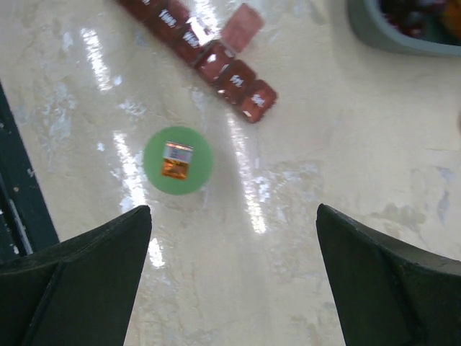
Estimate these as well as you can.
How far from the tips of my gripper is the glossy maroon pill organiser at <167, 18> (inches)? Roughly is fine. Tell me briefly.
Approximately 8 inches.
